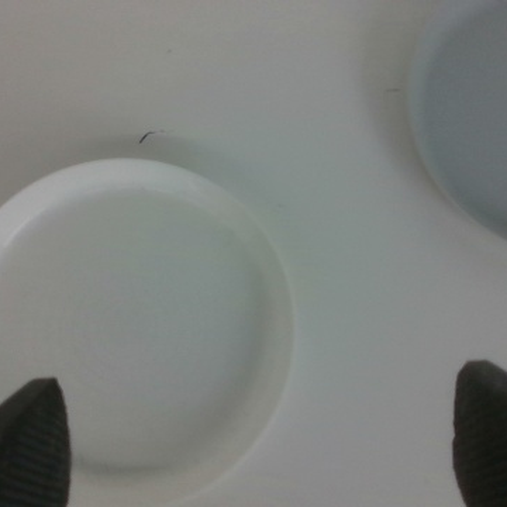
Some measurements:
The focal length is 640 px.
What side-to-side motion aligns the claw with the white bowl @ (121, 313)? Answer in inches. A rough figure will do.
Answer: left: 3
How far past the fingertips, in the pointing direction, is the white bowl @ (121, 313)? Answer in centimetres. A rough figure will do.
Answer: 22
